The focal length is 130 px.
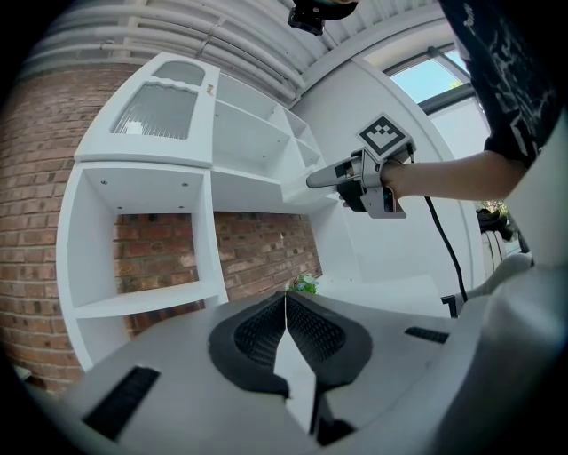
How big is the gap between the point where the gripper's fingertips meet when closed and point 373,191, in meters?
0.19

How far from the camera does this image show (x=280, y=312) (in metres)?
0.10

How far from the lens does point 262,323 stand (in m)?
0.07

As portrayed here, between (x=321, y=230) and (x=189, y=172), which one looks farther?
(x=321, y=230)

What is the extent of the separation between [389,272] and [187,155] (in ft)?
3.02

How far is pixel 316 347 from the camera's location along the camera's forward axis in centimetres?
6.7

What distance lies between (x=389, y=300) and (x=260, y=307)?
59.6cm

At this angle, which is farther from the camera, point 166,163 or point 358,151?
point 166,163

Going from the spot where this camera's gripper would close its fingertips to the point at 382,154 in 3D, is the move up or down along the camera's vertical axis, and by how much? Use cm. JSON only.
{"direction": "up", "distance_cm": 15.5}

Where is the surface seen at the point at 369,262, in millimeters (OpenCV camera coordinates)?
(475, 199, 651)

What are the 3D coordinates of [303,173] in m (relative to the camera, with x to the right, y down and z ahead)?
(0.041, -0.106, 0.256)

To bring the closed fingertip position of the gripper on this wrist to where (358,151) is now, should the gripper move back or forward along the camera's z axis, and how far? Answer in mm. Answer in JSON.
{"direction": "forward", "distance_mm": 66}

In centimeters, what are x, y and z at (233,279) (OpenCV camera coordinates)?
(-21.0, 22.5, 52.9)

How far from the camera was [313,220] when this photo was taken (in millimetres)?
875

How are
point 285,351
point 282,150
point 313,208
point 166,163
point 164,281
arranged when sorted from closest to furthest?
1. point 166,163
2. point 285,351
3. point 164,281
4. point 282,150
5. point 313,208

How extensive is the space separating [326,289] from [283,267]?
296mm

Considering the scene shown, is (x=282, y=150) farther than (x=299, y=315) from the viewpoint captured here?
Yes

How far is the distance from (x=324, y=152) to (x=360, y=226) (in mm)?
733

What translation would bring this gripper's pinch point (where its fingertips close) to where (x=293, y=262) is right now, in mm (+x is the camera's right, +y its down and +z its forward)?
(53, 167, 689)

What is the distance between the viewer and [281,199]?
542mm

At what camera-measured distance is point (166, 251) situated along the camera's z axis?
38.3cm

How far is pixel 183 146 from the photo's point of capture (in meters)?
0.22

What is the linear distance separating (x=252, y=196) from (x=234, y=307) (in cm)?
41.5

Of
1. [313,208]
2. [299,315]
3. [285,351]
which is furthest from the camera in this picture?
[313,208]

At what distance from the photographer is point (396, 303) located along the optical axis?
0.37m

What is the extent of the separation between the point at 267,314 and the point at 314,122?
1511 millimetres

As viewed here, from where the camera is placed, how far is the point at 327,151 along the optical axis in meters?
1.02
